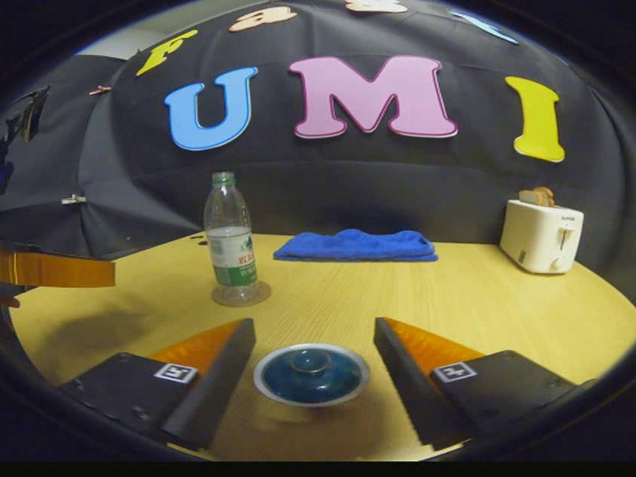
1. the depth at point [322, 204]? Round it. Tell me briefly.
The camera sees point [322, 204] at a depth of 63 cm.
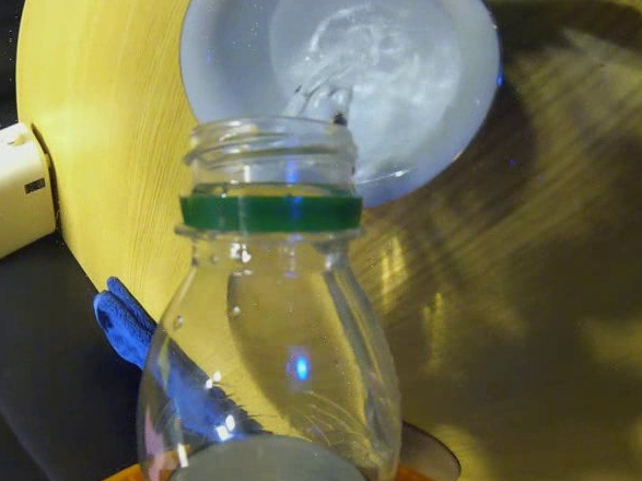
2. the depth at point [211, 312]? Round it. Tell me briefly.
The camera sees point [211, 312] at a depth of 7 cm.
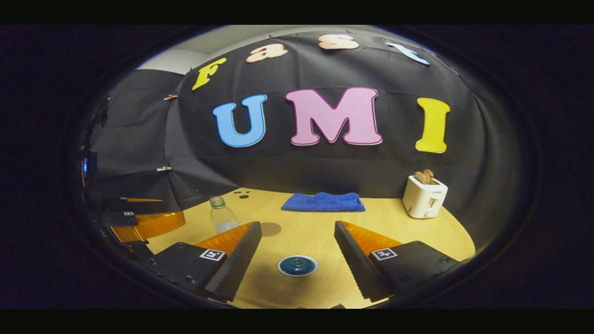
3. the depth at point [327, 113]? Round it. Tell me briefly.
The camera sees point [327, 113] at a depth of 57 cm.
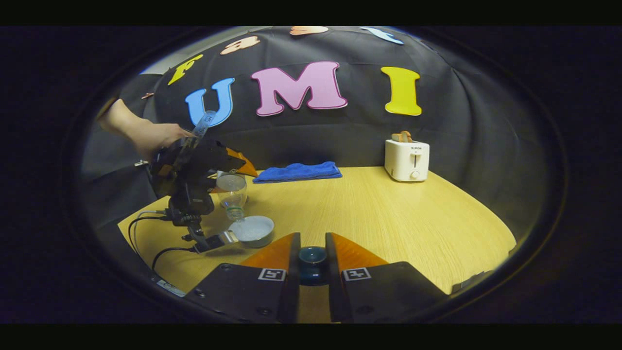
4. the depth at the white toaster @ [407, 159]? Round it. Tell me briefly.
The camera sees the white toaster @ [407, 159] at a depth of 44 cm.
